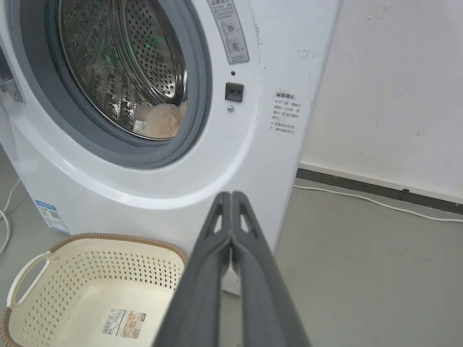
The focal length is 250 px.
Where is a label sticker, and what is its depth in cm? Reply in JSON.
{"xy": [123, 324], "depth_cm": 54.3}
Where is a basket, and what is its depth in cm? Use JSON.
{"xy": [82, 322], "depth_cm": 54.4}
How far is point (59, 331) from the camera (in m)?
0.524
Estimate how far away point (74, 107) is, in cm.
48.0
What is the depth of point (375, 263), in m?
0.687
